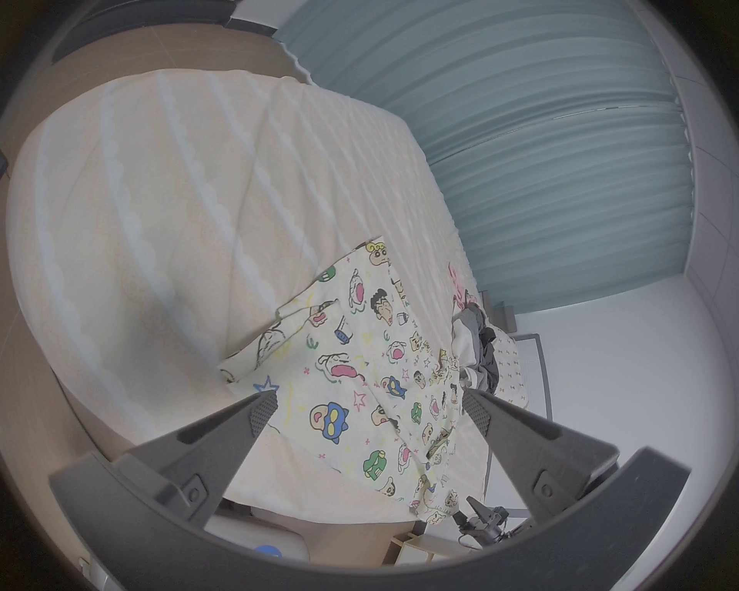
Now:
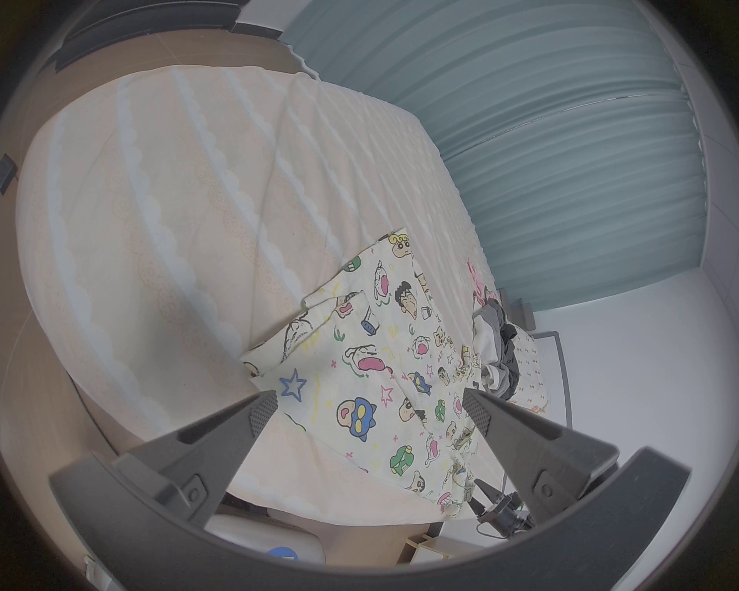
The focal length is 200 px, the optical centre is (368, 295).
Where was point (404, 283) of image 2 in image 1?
[380, 290]
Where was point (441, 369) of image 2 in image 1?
[417, 373]
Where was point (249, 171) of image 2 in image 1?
[228, 182]
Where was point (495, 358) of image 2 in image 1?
[474, 361]
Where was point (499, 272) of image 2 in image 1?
[482, 275]
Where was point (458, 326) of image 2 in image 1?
[436, 331]
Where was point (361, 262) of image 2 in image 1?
[336, 271]
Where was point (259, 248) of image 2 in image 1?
[235, 261]
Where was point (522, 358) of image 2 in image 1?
[502, 359]
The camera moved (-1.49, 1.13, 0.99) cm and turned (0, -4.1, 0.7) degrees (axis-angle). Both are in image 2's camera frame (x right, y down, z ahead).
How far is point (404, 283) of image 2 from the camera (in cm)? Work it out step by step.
Same point in image 1: (380, 290)
Lens distortion: small
With the camera's turn undone = (380, 290) rotated by (0, 4.1, -0.7) degrees = (394, 290)
Parallax in x = 394 − 404 = -10 px
Pixels from centre = 394 − 368 = 26 px
Depth = (focal length × move right − pixels from centre × move ahead) ÷ parallax = (200 × (-1.49) − 26 × 0.99) ÷ (-10) = (-298 − 25.74) ÷ (-10) = -323.74 ÷ (-10) = 32.4 cm
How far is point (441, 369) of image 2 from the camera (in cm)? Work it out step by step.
Same point in image 1: (417, 373)
Lens distortion: small
With the camera's turn undone = (417, 373) rotated by (0, 4.1, -0.7) degrees = (433, 374)
Parallax in x = 433 − 441 = -8 px, too small to triangulate
Depth ≈ 37.7 cm
